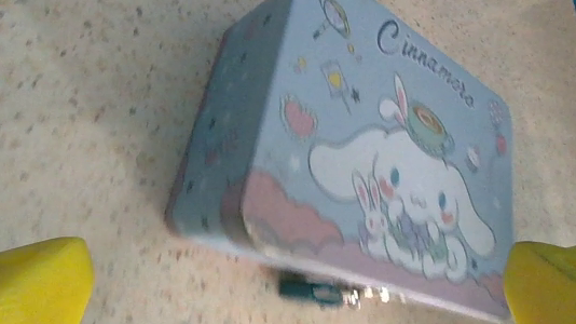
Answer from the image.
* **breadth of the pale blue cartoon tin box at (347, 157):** 0.182 m.
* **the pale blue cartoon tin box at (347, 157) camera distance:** 0.172 m.
